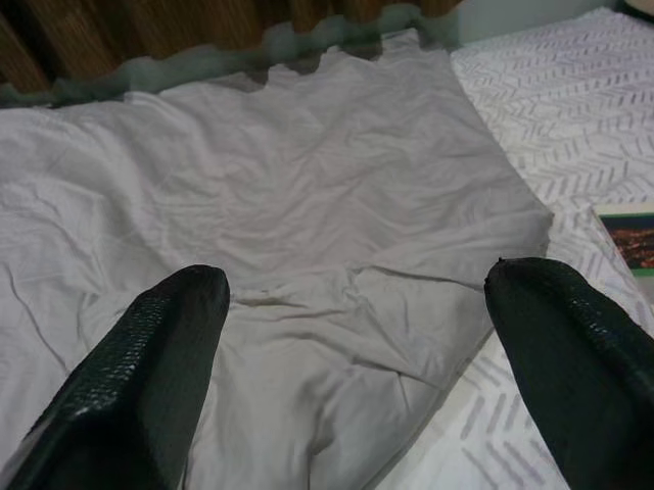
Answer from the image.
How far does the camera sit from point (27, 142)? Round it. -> 88 cm.
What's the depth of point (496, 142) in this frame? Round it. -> 62 cm.
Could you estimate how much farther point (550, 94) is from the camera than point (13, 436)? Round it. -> 34 cm.
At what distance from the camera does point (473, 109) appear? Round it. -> 71 cm.
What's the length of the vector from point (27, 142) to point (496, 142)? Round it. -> 95 cm.
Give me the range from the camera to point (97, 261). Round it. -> 55 cm.
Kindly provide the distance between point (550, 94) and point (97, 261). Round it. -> 78 cm.
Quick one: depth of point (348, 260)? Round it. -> 45 cm.
